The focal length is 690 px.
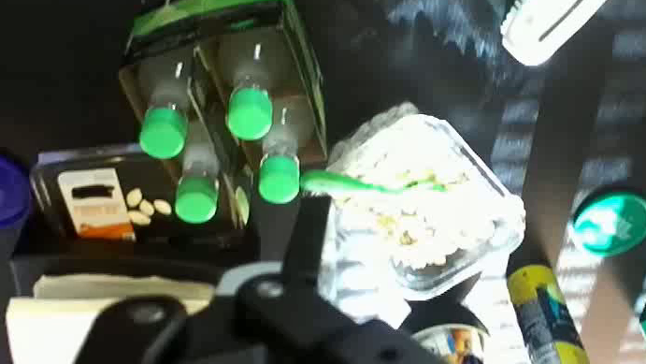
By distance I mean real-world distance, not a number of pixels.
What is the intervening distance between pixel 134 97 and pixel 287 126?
0.103m

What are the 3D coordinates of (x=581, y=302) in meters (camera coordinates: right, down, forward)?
(0.307, 0.143, 0.797)

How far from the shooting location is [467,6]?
0.548 m

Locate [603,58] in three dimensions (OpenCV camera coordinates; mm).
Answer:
(249, -110, 583)

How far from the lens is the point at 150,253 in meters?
0.668

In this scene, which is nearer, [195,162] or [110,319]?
[110,319]

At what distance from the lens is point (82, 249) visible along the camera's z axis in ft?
2.171

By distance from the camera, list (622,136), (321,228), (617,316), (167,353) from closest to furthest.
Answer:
(167,353)
(321,228)
(622,136)
(617,316)

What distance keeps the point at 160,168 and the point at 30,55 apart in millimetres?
138

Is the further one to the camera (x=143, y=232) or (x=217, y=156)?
(x=143, y=232)

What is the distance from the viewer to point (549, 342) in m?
0.662

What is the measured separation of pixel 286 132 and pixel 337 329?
1.251ft

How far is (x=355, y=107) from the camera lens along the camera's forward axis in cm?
60.9

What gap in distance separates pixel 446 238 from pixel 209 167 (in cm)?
25.7

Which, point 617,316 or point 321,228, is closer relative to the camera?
point 321,228

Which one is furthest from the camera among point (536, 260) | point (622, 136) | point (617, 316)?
point (617, 316)

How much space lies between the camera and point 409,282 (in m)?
0.661

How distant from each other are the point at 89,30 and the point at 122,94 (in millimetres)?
62

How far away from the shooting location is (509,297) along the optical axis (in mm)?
747

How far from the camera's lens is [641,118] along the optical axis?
62.7 cm

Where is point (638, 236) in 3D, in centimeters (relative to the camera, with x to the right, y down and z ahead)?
(34.3, 6.0, 72.1)

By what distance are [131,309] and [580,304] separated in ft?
2.547

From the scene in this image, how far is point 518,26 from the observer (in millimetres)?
522
